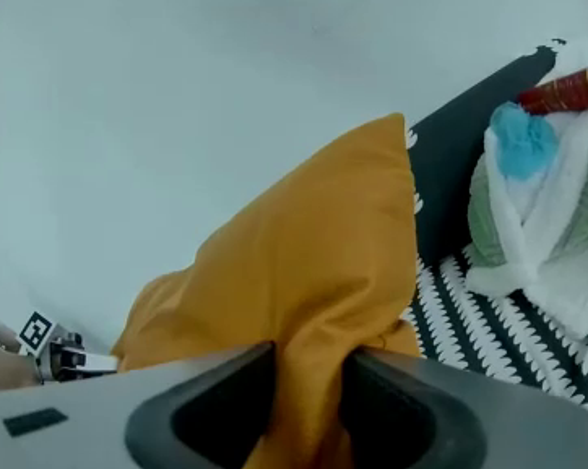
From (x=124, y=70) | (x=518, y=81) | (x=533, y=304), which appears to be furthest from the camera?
(x=124, y=70)

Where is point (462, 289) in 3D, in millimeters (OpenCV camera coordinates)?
(341, 118, 436)

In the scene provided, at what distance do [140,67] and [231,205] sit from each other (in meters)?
0.421

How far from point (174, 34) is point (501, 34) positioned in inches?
29.91

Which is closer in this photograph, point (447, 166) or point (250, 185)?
point (447, 166)

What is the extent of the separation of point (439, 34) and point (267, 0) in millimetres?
380

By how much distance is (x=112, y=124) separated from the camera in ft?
1.807

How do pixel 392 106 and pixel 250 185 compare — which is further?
pixel 250 185

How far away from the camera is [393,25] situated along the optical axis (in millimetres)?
393

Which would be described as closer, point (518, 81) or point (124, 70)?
point (518, 81)

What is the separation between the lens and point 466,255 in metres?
0.486

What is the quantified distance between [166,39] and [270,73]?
0.265 m

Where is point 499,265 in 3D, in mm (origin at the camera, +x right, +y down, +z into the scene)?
(344, 57, 337)

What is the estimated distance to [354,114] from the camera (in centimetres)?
50.3

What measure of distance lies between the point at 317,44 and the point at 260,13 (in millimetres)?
140

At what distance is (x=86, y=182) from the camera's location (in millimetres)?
650

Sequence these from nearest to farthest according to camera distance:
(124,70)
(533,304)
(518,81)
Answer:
(533,304) → (518,81) → (124,70)

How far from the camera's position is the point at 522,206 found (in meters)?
0.290

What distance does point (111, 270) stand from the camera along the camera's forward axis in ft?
2.722

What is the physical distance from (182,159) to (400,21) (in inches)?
23.88

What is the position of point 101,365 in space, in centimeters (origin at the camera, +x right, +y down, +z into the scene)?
(-29.1, 20.0, 30.0)

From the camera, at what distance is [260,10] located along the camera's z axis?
0.402 meters

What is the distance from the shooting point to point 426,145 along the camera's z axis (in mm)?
460
